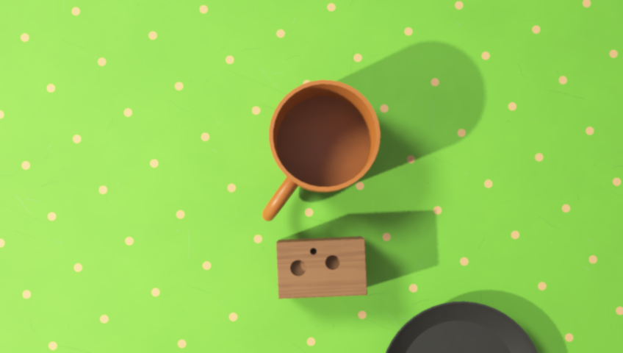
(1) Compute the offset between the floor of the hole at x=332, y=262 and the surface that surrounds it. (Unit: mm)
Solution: 9 mm
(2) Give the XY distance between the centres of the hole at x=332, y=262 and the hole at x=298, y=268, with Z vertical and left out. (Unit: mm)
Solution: 26 mm
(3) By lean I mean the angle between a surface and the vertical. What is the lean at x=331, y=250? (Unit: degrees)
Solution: 90 degrees
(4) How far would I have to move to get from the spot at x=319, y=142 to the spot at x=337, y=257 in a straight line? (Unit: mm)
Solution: 102 mm
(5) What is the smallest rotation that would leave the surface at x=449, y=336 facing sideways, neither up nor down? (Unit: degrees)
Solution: 90 degrees
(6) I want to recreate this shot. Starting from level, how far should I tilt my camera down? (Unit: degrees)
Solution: 88 degrees
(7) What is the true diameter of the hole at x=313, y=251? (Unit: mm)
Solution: 5 mm
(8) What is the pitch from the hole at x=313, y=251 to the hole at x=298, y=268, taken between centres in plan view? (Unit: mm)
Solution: 17 mm
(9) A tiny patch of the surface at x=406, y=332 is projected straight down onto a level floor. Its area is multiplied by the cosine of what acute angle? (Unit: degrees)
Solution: 48 degrees
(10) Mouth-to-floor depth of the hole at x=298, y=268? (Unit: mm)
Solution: 7 mm
